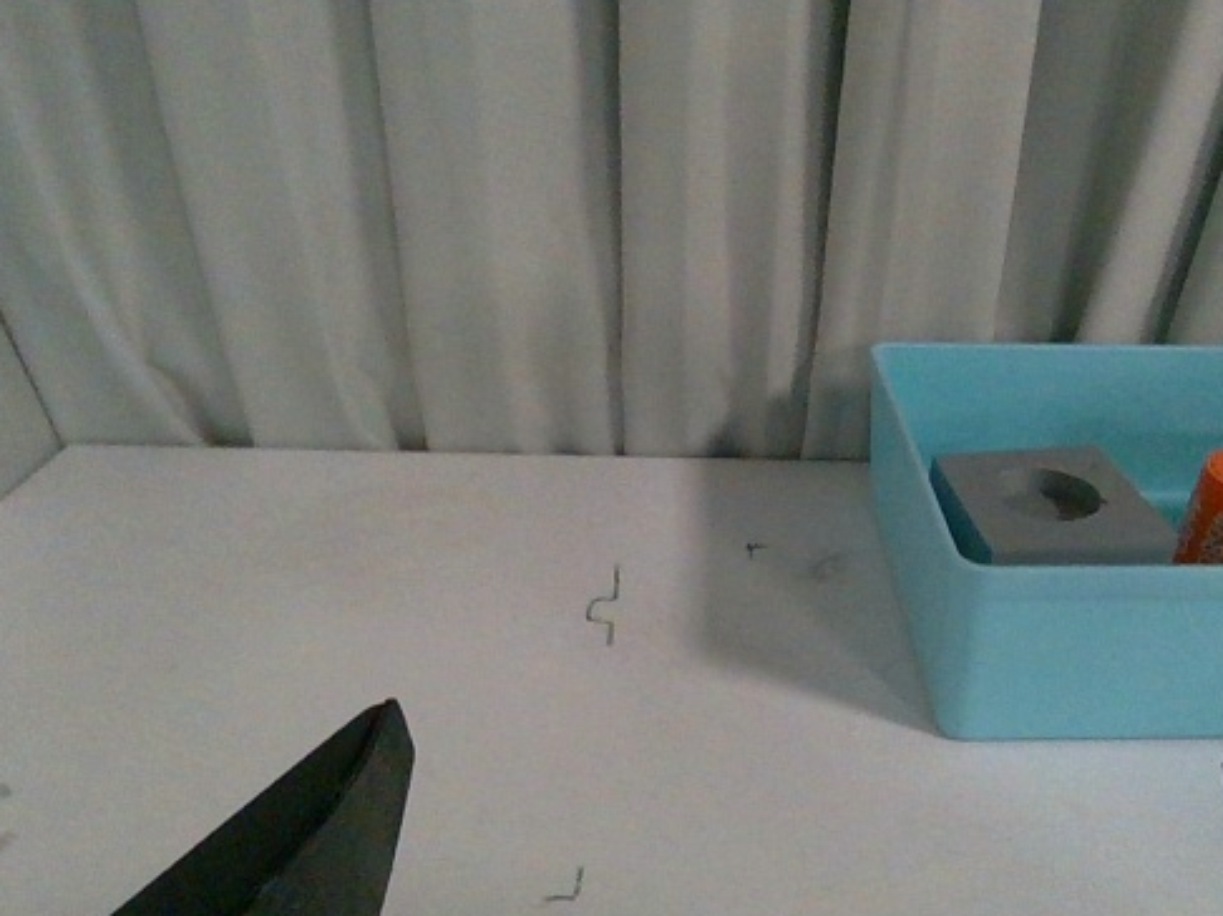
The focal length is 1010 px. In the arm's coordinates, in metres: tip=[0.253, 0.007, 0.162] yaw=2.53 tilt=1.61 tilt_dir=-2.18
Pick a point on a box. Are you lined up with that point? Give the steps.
Box: pixel (1035, 653)
Where the gripper would land if it went straight down: below the image
Gap right in the image: about 0.139 m
Gap up in the image: about 0.270 m
Image right, in the arm's axes = (cos(yaw), sin(yaw)) = (cos(2.53), sin(2.53)) = (-0.819, 0.574)
Image up, in the arm's axes = (-sin(yaw), cos(yaw)) = (-0.574, -0.819)
Move = gap right * image right + gap up * image up = 0.139 * (-0.819, 0.574) + 0.270 * (-0.574, -0.819) = (-0.269, -0.141) m
New position = tip + move = (0.253, 0.007) + (-0.269, -0.141) = (-0.016, -0.134) m
Distance to move = sqrt((-0.269)^2 + (-0.141)^2) = 0.304 m
Lined up (within 0.02 m)? 0.304 >= 0.02, so no
